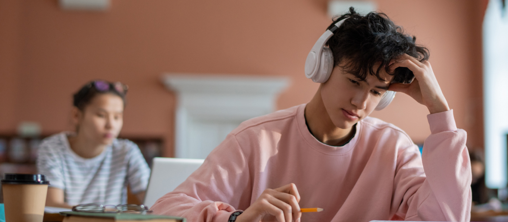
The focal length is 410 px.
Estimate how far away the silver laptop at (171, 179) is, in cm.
130.8
